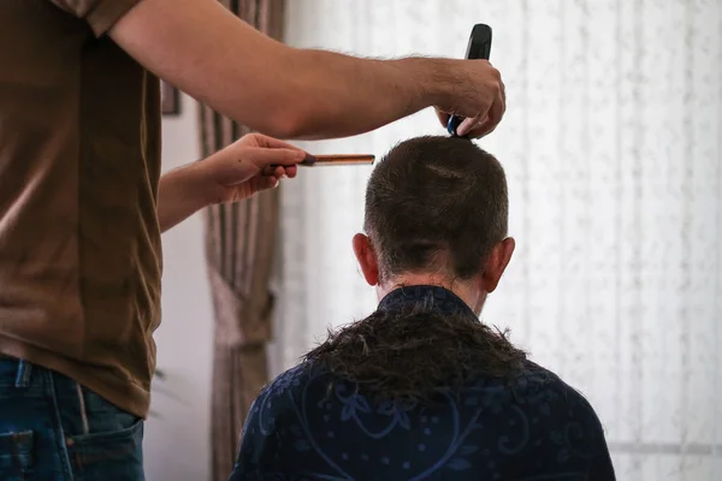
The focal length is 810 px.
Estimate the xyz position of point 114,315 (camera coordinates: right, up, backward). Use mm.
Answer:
(-289, -88, -956)

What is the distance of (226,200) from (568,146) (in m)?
1.63

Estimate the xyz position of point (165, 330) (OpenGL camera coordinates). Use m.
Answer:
(-0.79, -0.36, -3.27)

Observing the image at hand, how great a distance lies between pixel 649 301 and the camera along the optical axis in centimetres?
285

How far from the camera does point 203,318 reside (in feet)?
10.7

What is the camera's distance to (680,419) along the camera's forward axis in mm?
2859

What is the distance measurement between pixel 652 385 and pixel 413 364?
208cm

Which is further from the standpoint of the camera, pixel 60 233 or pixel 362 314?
pixel 362 314

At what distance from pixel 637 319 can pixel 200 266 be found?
1662 mm

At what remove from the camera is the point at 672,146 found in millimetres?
2812

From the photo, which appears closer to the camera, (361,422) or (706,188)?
(361,422)

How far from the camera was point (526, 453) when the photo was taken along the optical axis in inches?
39.5

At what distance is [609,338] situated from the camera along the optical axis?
9.45 feet

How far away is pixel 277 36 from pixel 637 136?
1.35 meters

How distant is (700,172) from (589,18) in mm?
660

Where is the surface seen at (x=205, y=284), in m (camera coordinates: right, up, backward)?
(-0.62, -0.17, -3.23)

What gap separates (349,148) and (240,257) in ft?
1.92

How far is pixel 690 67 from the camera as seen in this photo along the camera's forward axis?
2.79 m

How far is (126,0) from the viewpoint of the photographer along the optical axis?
811mm

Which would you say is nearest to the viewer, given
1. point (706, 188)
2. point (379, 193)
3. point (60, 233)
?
point (60, 233)

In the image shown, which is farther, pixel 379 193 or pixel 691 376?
pixel 691 376

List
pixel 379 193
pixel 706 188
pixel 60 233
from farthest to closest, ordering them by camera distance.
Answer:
pixel 706 188 → pixel 379 193 → pixel 60 233

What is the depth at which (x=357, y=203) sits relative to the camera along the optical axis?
3051 mm
